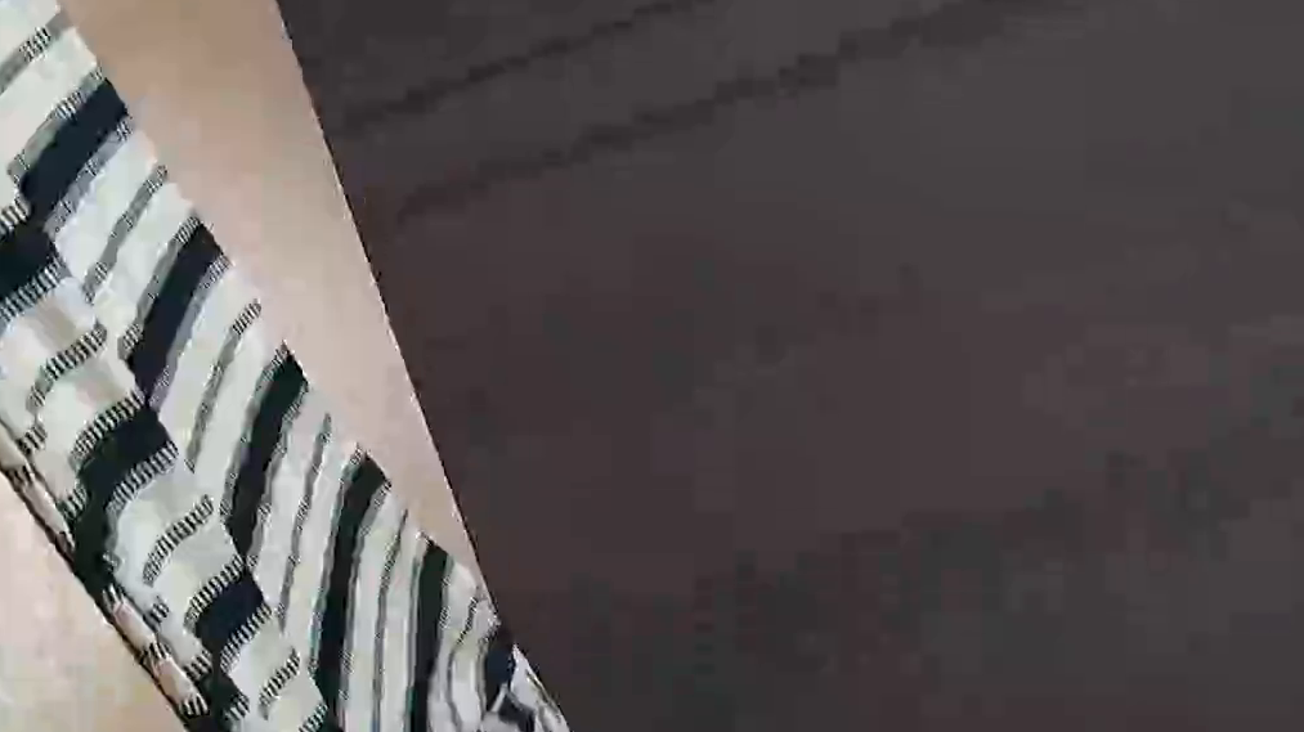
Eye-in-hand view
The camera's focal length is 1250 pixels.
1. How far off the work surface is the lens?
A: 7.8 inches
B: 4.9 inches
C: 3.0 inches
A: 7.8 inches
